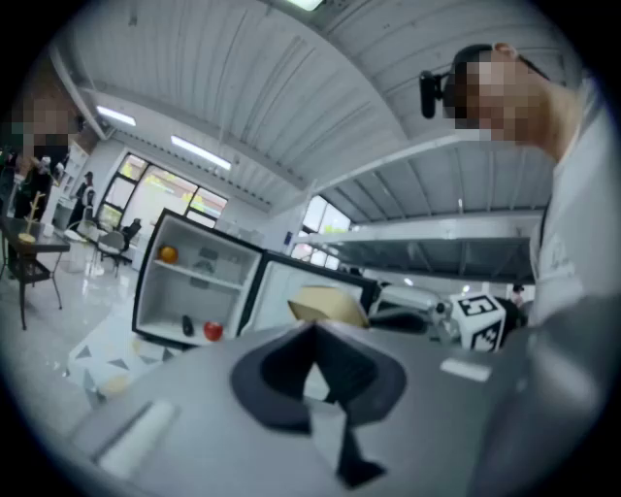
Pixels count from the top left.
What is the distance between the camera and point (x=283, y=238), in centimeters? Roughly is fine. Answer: 447 cm
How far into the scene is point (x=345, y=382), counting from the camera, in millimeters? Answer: 67 mm
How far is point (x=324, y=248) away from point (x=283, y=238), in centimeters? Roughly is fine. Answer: 360 cm
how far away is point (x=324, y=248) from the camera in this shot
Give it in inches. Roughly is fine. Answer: 40 in
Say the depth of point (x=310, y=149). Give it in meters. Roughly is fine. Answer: 1.89 m
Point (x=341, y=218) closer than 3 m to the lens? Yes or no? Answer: No
